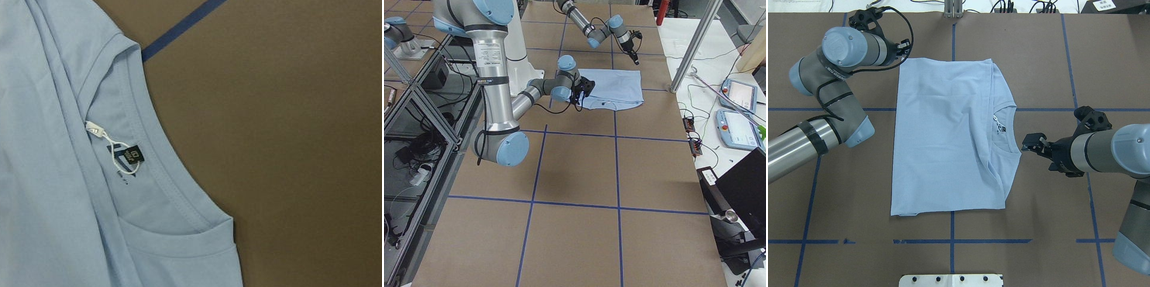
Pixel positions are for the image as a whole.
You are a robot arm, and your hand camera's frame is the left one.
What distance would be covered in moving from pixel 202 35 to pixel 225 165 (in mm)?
102

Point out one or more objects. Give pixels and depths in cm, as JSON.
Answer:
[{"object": "ribbed collar", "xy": [176, 240], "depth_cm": 27.5}]

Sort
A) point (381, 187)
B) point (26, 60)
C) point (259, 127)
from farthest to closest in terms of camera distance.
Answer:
1. point (26, 60)
2. point (259, 127)
3. point (381, 187)

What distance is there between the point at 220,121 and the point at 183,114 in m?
0.031

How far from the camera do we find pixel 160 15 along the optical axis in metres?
0.293

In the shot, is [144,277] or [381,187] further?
[144,277]

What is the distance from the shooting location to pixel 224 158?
26.5 centimetres

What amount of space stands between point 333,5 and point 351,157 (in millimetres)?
105

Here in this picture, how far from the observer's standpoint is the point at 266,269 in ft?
0.816

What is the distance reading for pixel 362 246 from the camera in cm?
22.6

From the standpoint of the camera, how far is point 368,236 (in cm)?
22.5

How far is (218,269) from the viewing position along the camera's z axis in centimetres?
26.0

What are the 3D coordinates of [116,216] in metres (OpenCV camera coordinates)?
(-0.061, 0.060, 0.297)

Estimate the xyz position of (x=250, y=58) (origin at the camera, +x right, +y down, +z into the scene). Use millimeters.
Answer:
(44, -62, 262)

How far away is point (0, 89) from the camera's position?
14.09 inches

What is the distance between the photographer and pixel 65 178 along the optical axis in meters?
0.321

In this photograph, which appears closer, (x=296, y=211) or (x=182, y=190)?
(x=296, y=211)

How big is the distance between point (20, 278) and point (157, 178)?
0.170 metres
